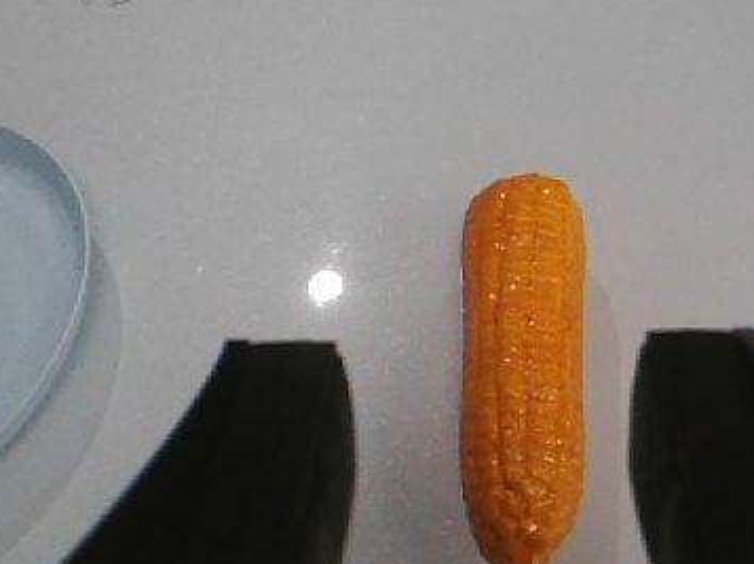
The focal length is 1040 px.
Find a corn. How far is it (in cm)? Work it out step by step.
Position in the image: (524, 250)
Endpoints: (463, 380), (581, 380)
Size in the image = 581 - 463 = 118 px
Actual size ≈ 3.7 cm
Depth = focal length · actual size / size in the image = 1040 · 3.7 / 118 = 32.6 cm
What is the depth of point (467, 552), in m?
0.333
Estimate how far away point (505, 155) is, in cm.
43.1
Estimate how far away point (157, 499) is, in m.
0.087
